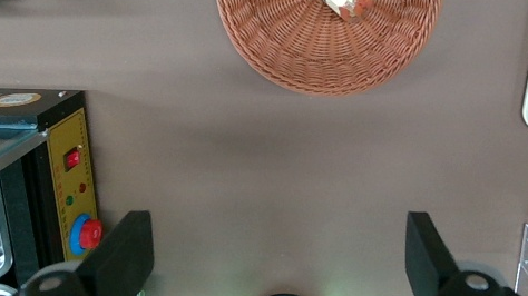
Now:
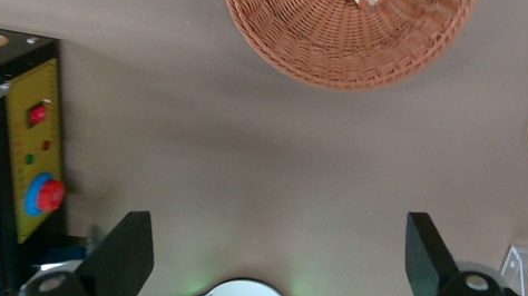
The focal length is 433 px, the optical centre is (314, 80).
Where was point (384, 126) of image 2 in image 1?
[385, 125]
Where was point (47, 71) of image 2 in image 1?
[77, 120]
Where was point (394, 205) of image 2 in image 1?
[408, 200]
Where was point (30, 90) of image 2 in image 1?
[65, 137]
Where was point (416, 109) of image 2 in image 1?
[410, 105]
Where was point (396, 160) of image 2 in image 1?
[401, 156]
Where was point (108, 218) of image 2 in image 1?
hidden
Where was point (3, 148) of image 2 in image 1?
[47, 190]
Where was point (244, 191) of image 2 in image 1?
[266, 208]
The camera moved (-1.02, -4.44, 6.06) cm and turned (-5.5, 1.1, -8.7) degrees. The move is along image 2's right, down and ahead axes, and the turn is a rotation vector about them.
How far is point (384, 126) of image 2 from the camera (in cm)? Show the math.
Same point in image 1: (385, 125)
Lens distortion: small
Corrected for the turn = (385, 125) rotated by (5.5, -1.1, 8.7) degrees = (372, 93)
Parallax in y = 93 - 126 = -33 px
Pixels from centre = 93 - 80 = 13 px
Depth = (focal length * move down - pixels from centre * move ahead) / parallax = (433 * (-4.44) - 13 * 6.06) / (-33) = (-1922.52 - 78.78) / (-33) = -2001.3 / (-33) = 60.6 cm
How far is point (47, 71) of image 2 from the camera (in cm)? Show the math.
Same point in image 1: (77, 120)
Lens distortion: small
Corrected for the turn = (77, 120) rotated by (5.5, -1.1, 8.7) degrees = (66, 41)
Parallax in y = 41 - 71 = -30 px
Pixels from centre = 41 - 80 = -39 px
Depth = (focal length * move down - pixels from centre * move ahead) / parallax = (433 * (-4.44) - (-39) * 6.06) / (-30) = (-1922.52 - (-236.34)) / (-30) = -1686.18 / (-30) = 56.2 cm
